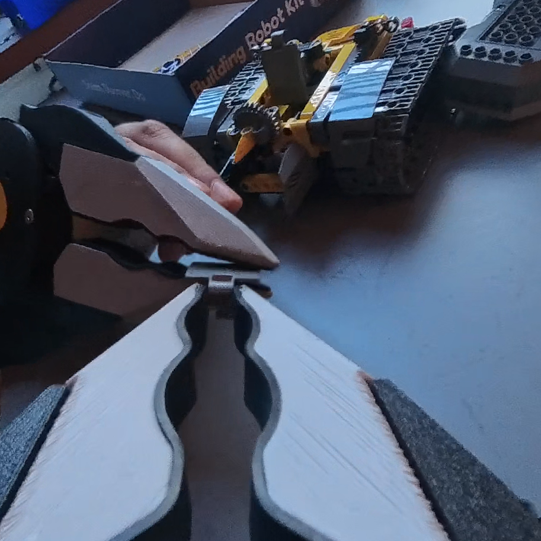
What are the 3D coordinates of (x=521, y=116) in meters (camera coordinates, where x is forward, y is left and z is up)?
(0.299, -0.136, 0.081)

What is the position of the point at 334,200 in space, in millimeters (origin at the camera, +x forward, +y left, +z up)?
(324, -38, 41)

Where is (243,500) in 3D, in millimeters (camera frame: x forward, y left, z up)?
(202, 13, -105)

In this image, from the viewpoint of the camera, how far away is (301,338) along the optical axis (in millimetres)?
111

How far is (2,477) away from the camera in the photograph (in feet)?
0.22

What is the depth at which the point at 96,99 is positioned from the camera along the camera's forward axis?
600 mm

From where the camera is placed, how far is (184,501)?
2.93 inches

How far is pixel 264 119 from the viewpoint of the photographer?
0.912ft

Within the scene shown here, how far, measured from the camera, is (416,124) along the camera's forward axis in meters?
0.32

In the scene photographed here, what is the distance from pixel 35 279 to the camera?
20.9 cm

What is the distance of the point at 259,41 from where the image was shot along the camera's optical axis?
46.2cm

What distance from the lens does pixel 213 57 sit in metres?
0.43
